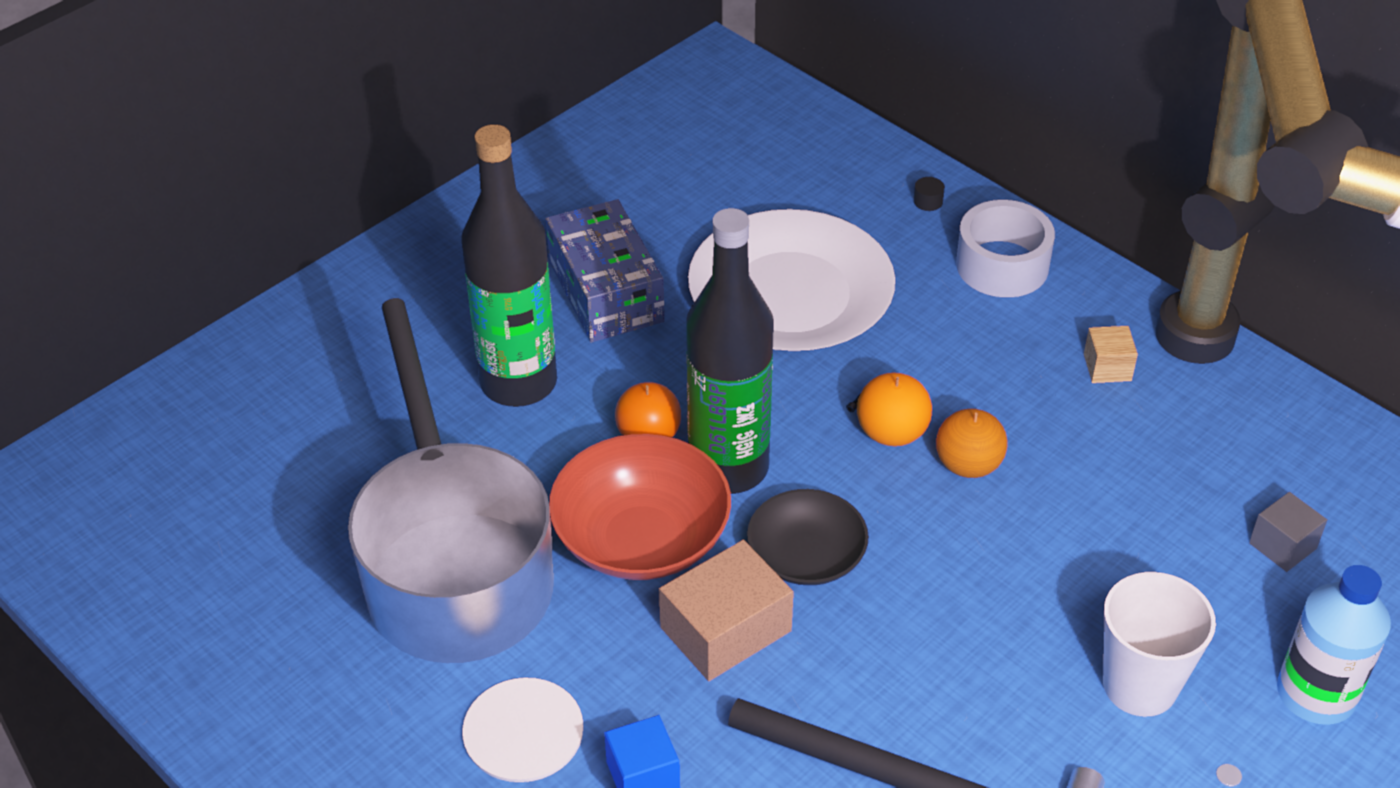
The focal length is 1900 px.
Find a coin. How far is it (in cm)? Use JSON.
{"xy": [1229, 775], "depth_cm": 153.6}
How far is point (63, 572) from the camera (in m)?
1.69
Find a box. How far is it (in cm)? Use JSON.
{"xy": [605, 270], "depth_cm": 186.7}
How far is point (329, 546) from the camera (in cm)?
170.7
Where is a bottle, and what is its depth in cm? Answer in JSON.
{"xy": [731, 361], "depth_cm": 162.1}
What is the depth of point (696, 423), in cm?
169.9
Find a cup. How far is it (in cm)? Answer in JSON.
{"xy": [1156, 630], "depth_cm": 159.3}
